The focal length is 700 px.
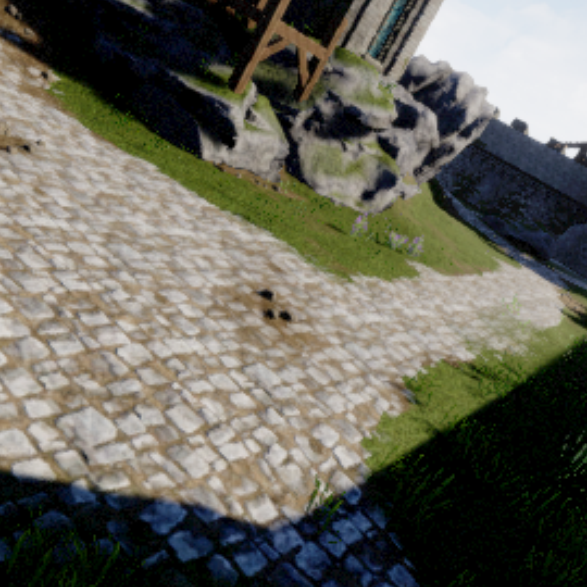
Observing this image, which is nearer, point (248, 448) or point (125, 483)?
point (125, 483)

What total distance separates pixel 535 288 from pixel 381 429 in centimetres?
2189

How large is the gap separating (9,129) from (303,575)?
907 centimetres

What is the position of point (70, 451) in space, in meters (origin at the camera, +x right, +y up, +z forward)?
(-1.86, -1.29, 6.03)

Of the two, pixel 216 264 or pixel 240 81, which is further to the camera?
pixel 240 81

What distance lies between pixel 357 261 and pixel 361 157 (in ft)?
22.9

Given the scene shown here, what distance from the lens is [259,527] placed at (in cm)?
653

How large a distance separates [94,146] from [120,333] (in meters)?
7.08

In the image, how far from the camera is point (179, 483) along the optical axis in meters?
6.35

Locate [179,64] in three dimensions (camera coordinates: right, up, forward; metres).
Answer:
(-2.94, 5.95, 17.52)

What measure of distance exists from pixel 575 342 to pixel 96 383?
18527mm

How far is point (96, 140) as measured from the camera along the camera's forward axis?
14.2 metres

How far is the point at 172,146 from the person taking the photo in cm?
1707

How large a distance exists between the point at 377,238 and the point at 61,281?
12573 mm

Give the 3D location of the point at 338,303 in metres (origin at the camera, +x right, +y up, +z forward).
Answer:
(0.82, -0.13, 12.78)

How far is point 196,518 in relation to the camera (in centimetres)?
609

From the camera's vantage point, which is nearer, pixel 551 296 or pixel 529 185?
pixel 551 296

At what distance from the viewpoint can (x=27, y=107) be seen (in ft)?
45.0

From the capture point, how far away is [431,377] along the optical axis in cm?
1187

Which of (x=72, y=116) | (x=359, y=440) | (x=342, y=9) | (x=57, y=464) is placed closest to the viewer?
(x=57, y=464)

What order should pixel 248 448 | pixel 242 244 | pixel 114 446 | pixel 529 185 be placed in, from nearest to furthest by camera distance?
1. pixel 114 446
2. pixel 248 448
3. pixel 242 244
4. pixel 529 185

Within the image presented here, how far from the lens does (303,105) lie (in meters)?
20.4

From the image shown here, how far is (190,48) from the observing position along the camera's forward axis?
17.8 m
